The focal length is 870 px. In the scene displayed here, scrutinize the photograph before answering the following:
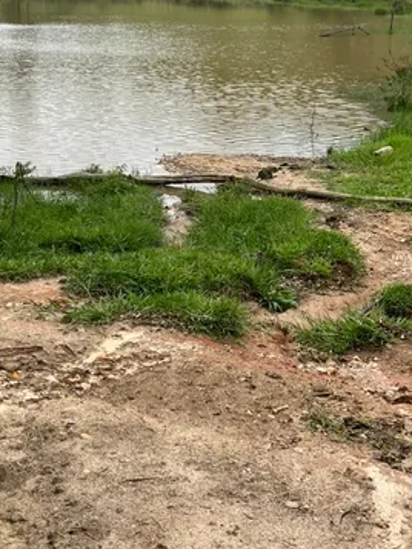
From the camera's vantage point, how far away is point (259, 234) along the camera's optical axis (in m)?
9.32

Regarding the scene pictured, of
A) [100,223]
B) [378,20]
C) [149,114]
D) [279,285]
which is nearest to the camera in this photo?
[279,285]

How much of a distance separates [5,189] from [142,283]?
4.35 metres

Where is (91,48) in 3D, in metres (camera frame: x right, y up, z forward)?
(-4.16, 8.20, 31.07)

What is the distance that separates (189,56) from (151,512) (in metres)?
26.1

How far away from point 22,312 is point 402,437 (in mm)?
3033

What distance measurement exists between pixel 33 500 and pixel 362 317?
3.52 metres

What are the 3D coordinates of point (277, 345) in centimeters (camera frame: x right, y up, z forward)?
(54, -53, 660)

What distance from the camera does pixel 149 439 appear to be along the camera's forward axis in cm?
483

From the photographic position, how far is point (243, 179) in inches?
484

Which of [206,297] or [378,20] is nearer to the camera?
[206,297]

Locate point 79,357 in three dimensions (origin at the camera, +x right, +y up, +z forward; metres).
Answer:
(-0.86, -0.56, 5.96)

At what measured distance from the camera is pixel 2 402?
204 inches

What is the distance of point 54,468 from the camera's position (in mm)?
4467

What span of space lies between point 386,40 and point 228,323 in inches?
1220

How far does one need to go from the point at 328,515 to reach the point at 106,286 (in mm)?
3499

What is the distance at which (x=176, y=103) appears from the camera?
20529mm

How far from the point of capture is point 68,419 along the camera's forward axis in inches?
197

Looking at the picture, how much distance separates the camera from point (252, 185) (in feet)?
39.2

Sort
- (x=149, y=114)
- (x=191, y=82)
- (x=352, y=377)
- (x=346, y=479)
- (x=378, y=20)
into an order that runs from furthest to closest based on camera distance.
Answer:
(x=378, y=20) → (x=191, y=82) → (x=149, y=114) → (x=352, y=377) → (x=346, y=479)

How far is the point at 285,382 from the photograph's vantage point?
5.82 metres

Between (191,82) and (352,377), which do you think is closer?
(352,377)

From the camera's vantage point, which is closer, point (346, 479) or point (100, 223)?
point (346, 479)
